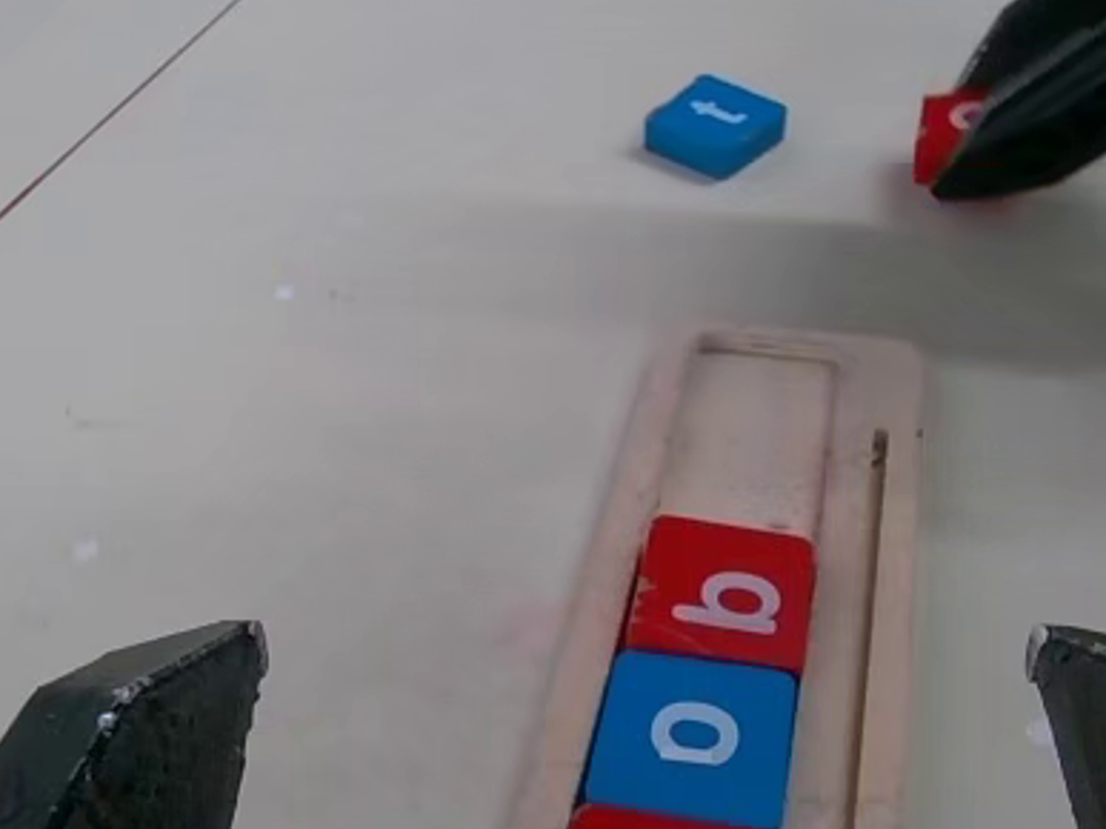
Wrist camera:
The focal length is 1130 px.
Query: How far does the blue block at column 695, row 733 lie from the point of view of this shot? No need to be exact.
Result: That's 18 centimeters.
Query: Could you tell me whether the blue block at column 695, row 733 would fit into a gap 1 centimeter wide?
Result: no
